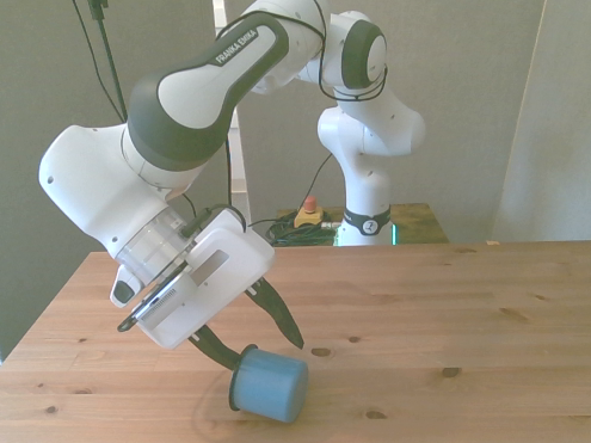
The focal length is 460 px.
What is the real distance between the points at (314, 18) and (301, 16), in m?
0.041
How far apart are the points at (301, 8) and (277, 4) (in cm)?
4.1
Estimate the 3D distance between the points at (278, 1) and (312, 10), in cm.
6.5
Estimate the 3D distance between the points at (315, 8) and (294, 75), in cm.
12.8
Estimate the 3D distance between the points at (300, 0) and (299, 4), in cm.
0.8
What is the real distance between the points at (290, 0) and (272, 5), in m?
0.033
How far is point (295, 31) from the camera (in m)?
0.644
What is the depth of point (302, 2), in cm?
65.7
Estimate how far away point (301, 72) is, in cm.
78.2
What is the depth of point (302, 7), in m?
0.656
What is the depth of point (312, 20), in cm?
67.9
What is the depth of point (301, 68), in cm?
77.5
